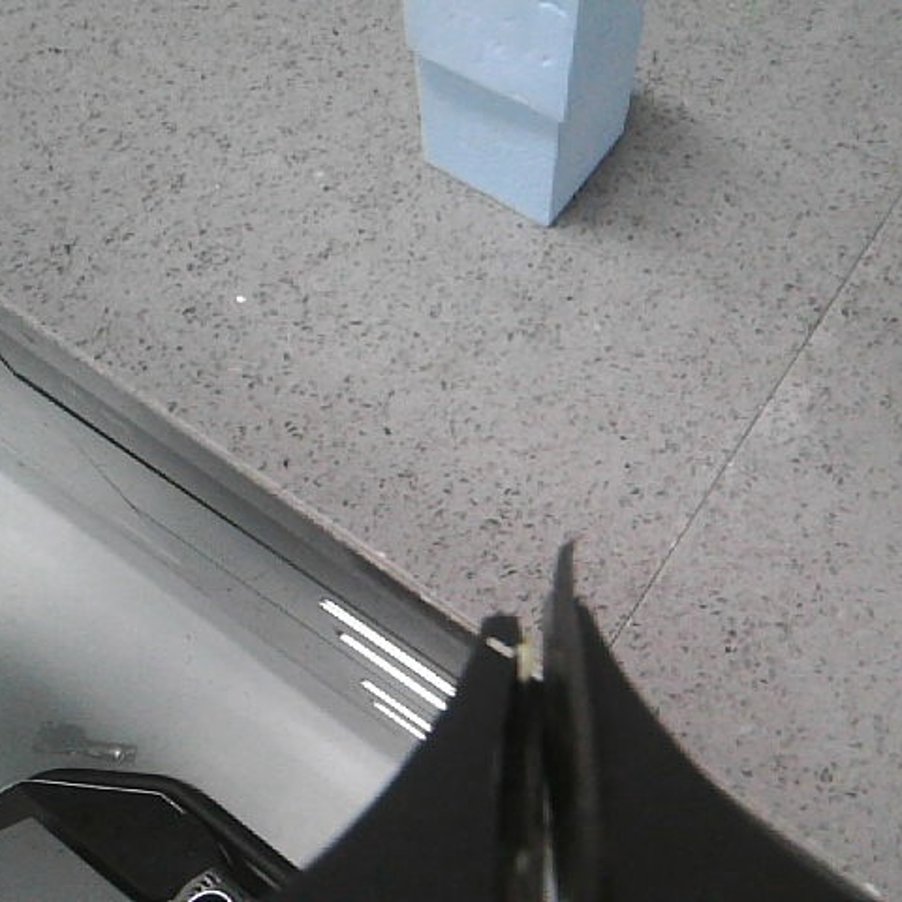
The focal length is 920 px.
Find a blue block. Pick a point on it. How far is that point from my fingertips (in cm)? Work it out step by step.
Where the fingertips would meet: at (546, 683), depth ≈ 11.7 cm
Blue block: at (525, 79), depth ≈ 29.8 cm
Ahead = object depth − fingertip depth = 29.8 − 11.7 = 18.1 cm
Right of the fingertips ≈ -0.2 cm
Down from the fingertips ≈ -14.4 cm
Distance = √(ahead² + right² + down²) = √(18.1² + (-0.2)² + (-14.4)²) = 23.1 cm
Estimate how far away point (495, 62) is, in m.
0.299
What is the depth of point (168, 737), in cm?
106.7
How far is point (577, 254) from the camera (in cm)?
35.4
